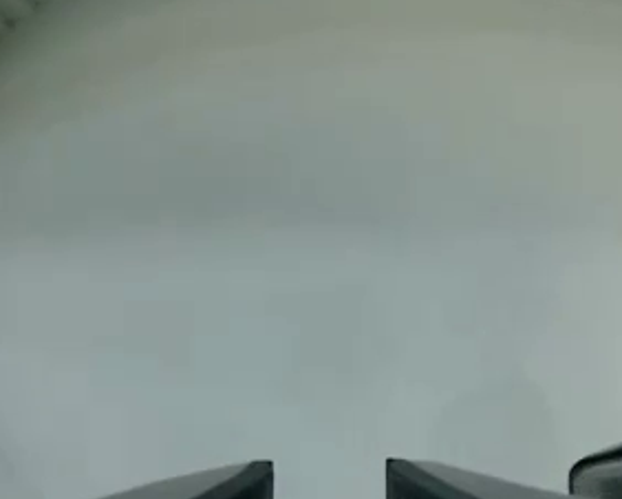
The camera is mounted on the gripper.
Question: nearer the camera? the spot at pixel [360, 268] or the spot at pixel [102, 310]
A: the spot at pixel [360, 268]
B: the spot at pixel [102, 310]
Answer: A

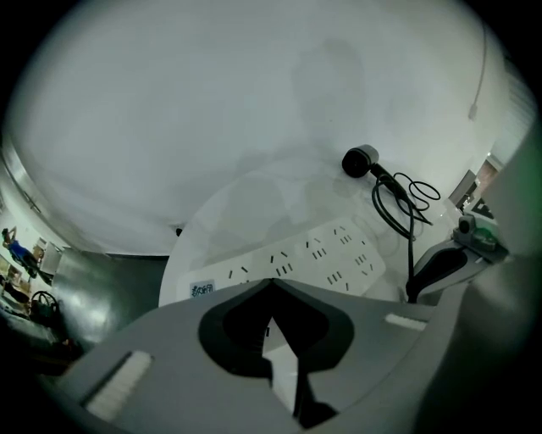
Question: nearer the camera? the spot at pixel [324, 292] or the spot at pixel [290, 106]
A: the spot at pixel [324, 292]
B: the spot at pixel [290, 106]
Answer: A

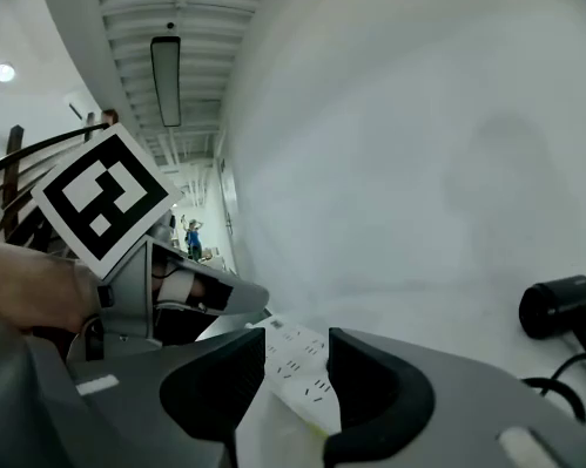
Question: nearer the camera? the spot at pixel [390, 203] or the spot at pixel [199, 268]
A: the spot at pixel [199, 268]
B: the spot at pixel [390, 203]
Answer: A

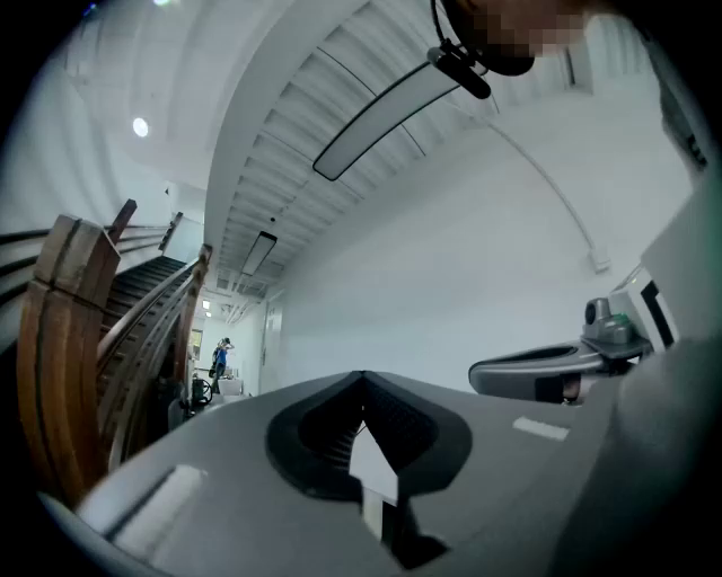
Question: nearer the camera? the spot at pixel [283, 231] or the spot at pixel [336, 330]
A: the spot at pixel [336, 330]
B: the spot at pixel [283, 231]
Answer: A

